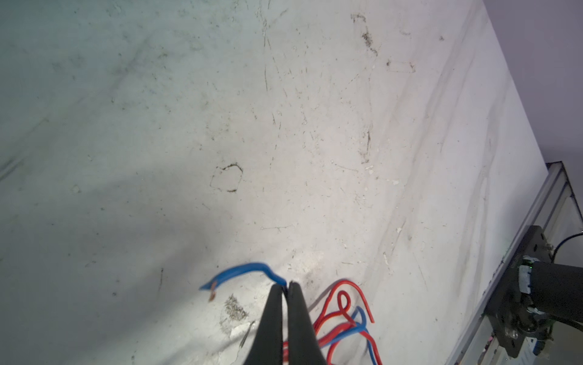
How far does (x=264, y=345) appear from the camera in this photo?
0.062m

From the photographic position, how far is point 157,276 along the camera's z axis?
12.5cm

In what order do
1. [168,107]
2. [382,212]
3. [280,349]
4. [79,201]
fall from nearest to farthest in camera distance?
1. [280,349]
2. [79,201]
3. [168,107]
4. [382,212]

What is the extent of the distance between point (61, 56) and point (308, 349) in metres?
0.189

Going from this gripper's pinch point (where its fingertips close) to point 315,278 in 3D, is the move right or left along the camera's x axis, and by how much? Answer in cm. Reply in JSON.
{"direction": "right", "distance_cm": 2.5}

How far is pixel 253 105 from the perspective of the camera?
0.165 metres

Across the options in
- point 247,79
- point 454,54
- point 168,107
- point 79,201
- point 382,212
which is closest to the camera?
point 79,201

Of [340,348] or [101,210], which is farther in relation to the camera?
[340,348]

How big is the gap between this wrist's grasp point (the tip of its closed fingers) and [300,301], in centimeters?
1.7

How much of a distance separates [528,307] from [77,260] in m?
0.476

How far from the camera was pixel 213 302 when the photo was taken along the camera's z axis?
136 mm

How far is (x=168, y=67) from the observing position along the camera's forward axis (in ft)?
0.467

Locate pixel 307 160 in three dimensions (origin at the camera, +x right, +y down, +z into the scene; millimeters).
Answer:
(18, -16, 179)

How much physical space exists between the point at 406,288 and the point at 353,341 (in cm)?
7.7

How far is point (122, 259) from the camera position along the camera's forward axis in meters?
0.119

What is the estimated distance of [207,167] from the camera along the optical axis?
14.5 cm

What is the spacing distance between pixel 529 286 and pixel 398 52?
0.339 metres

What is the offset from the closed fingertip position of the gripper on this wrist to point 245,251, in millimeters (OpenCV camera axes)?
(-28, -3, 54)

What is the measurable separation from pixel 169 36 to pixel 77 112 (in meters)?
0.075

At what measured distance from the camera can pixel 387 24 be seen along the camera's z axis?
0.822 ft

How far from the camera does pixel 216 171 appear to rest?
0.481 ft

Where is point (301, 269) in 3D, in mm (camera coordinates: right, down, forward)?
(12, 66, 164)

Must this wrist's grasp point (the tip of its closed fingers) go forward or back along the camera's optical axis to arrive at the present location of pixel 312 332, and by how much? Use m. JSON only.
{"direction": "back", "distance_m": 0.027}

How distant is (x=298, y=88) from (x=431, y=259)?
224 mm

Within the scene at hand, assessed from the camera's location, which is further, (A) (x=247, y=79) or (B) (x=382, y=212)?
(B) (x=382, y=212)

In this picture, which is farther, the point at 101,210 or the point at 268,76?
the point at 268,76

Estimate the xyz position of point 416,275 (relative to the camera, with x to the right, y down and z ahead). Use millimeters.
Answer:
(136, 93, 215)
